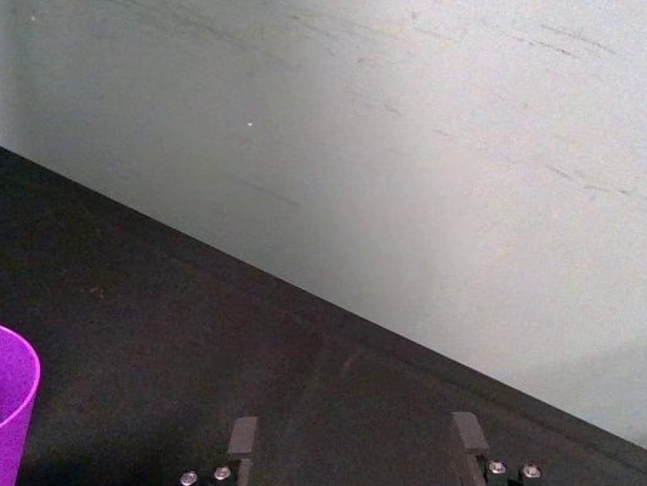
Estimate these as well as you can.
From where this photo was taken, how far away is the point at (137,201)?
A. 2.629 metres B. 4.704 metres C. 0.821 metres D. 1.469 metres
C
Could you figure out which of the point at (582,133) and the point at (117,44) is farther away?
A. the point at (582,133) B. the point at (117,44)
B
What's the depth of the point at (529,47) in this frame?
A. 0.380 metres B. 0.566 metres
B
